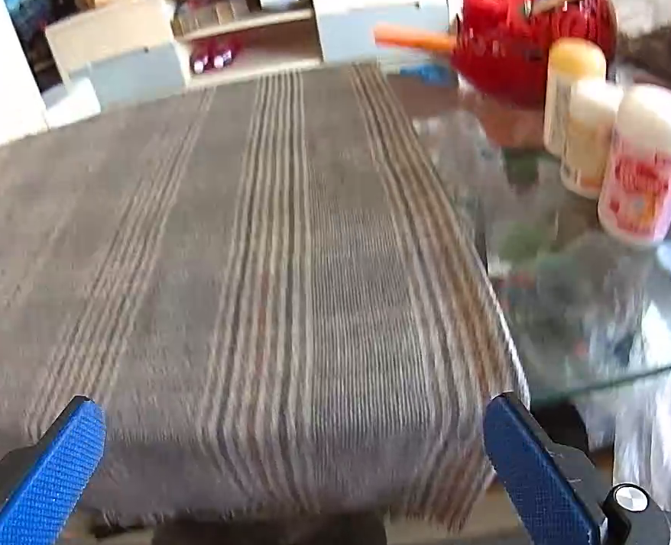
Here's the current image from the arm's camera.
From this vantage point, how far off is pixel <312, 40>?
approx. 165.9 cm
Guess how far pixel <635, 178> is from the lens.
approx. 26.3 cm
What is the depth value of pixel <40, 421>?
approx. 24.0 cm
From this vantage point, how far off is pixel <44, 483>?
approx. 7.4 cm
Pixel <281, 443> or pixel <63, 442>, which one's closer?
pixel <63, 442>
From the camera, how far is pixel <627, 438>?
approx. 29.8 cm
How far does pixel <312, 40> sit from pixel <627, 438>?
approx. 172.9 cm
